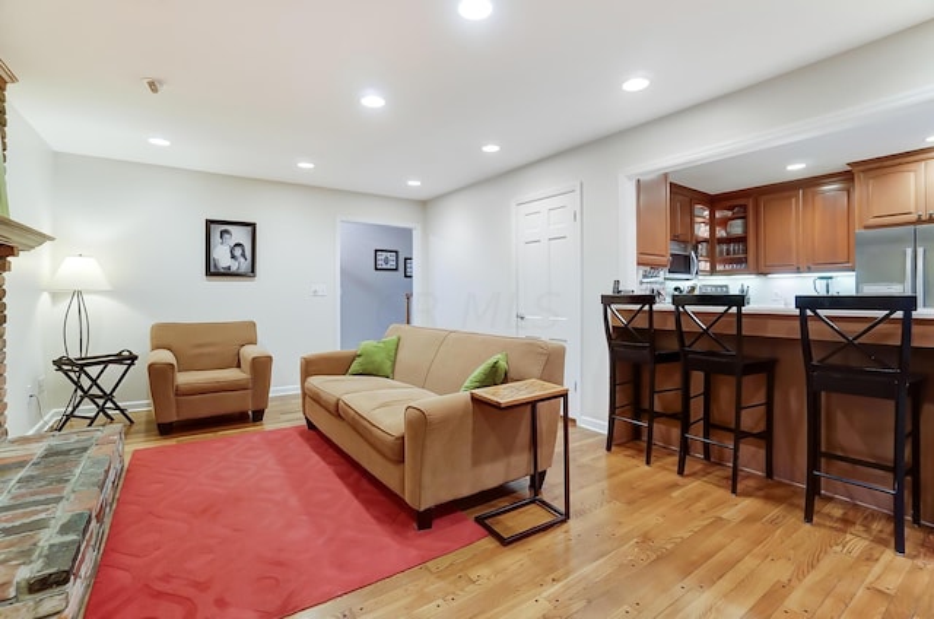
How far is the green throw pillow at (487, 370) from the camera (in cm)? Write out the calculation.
Endpoints: (462, 385), (507, 374)
Physical size: about 25.7 cm
Apparent size = sqrt((507 - 462)^2 + (385 - 374)^2) = 46 px
Focal length: about 450 px
Depth = focal length * physical size / apparent size = 450 * 25.7 / 46 = 251.4 cm
